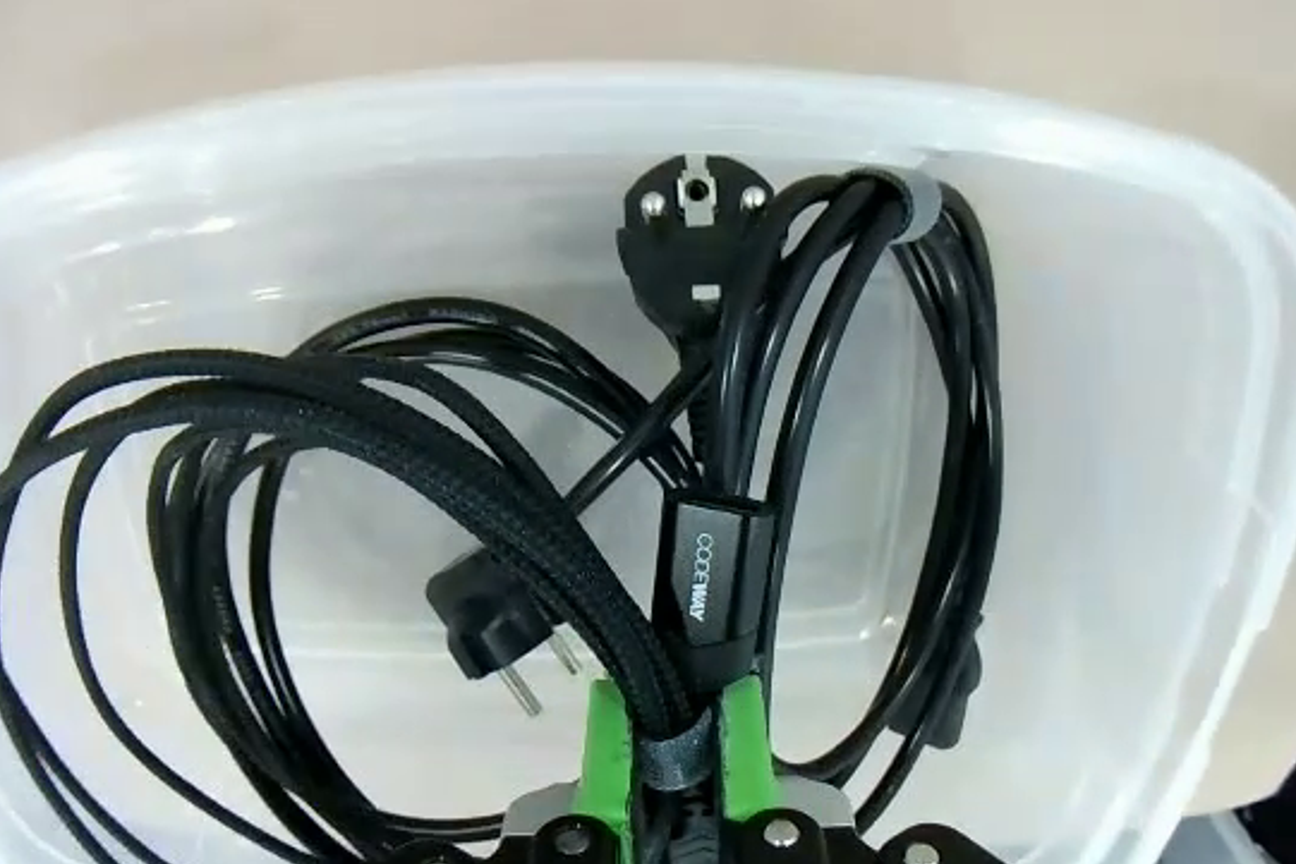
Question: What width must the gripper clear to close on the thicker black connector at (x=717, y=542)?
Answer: 1.8cm

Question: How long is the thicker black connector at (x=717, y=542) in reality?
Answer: 3.2cm

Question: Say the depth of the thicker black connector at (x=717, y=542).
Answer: 13.8cm

